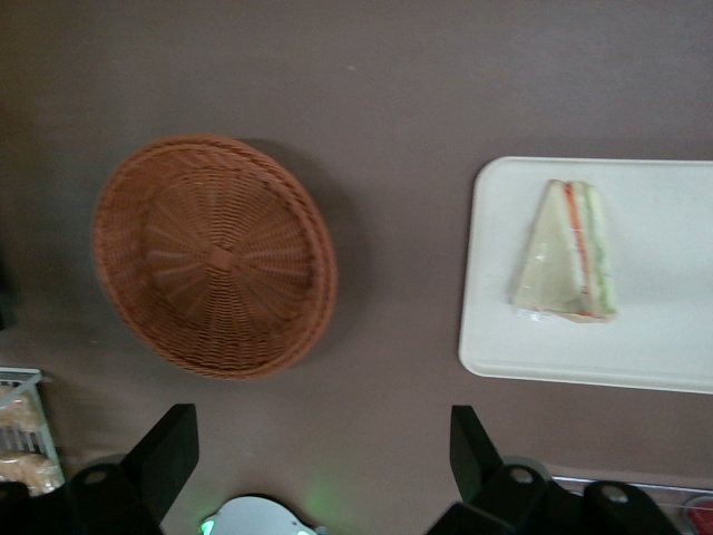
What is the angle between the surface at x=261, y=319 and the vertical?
roughly 85 deg
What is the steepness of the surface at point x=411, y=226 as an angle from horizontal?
roughly 0 deg
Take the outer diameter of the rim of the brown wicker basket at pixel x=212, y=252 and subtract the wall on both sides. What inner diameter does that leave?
roughly 0.27 meters
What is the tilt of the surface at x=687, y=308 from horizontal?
roughly 0 deg
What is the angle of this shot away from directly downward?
roughly 21 deg
